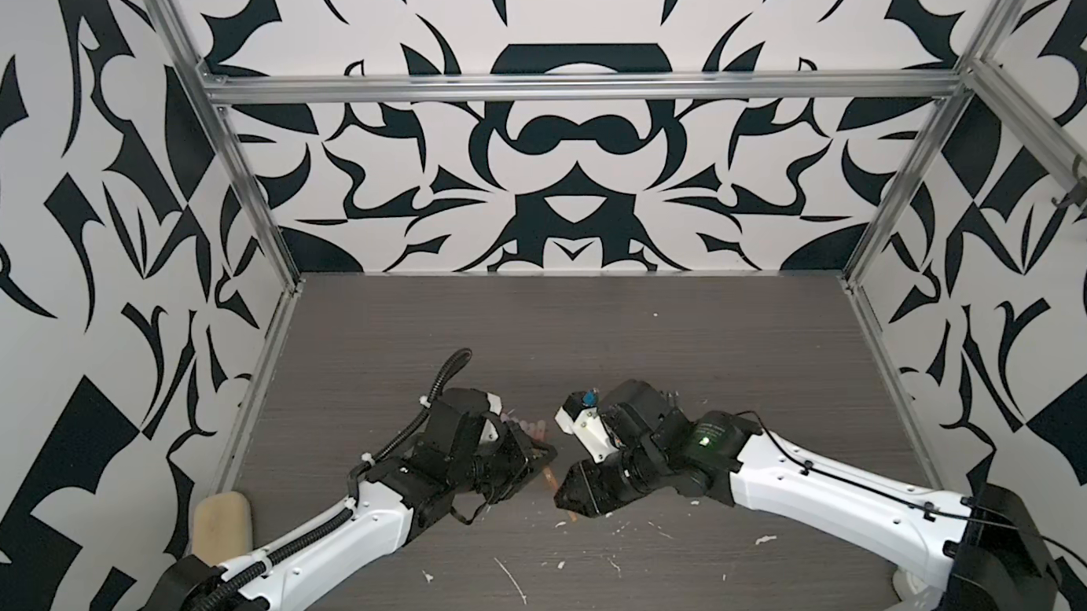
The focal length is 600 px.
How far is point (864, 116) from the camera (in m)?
1.022
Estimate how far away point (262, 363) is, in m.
1.156
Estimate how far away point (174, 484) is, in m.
0.908
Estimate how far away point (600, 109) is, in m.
1.000
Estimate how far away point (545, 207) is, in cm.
115.0
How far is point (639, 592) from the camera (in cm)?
84.0
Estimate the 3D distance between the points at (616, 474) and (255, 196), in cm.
86.1
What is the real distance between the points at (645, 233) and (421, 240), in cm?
45.7
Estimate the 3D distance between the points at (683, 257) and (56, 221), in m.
1.021
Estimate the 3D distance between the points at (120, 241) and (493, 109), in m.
0.580
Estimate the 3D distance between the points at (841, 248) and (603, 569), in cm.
82.3
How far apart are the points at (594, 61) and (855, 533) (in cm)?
77.8
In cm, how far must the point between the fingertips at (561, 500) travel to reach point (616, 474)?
13.0
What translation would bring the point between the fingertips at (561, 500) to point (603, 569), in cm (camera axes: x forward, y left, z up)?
8.7, -6.2, -12.4
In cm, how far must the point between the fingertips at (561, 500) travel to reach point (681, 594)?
23.7
